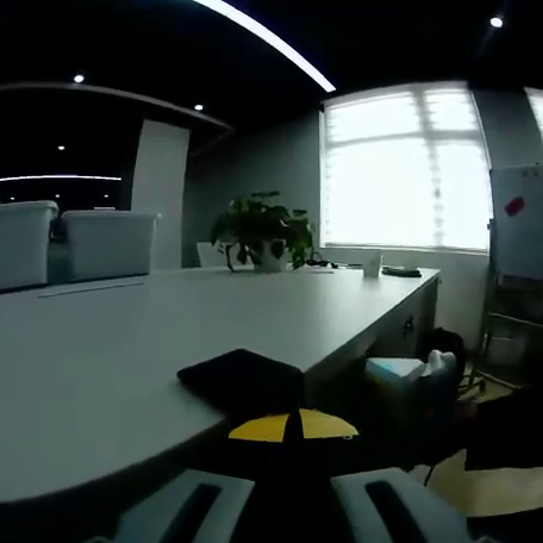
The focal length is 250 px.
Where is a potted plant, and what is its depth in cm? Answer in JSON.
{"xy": [266, 231], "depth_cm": 93.8}
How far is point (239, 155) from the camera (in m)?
3.427
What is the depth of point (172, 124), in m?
2.850
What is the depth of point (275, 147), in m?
3.033
